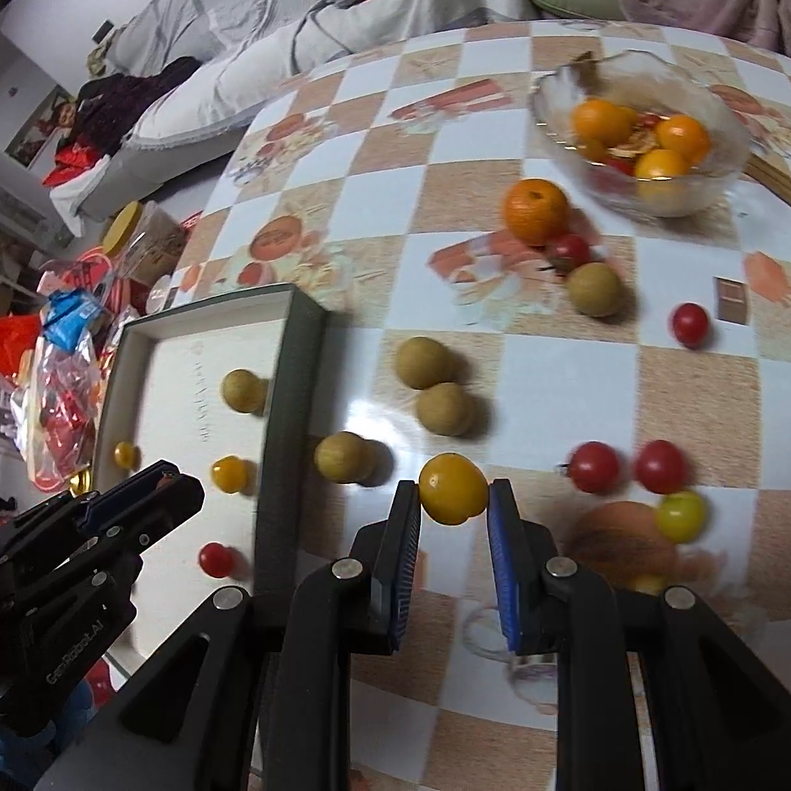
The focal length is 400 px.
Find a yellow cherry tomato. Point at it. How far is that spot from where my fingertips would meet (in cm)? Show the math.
Where the fingertips would meet: pixel (454, 503), depth ~ 12.9 cm
Yellow cherry tomato: pixel (452, 484), depth ~ 11.4 cm
Forward = object depth - fingertip depth = 11.4 - 12.9 = -1.5 cm
Right of the fingertips ~ -0.1 cm
Down from the fingertips ~ -1.0 cm
Straight-line distance = sqrt(forward**2 + right**2 + down**2) = sqrt((-1.5)**2 + (-0.1)**2 + (-1.0)**2) = 1.8 cm
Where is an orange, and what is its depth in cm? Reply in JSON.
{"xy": [533, 208], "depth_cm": 17.4}
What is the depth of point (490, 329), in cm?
19.4
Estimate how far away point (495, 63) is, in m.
0.256
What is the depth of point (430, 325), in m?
0.204
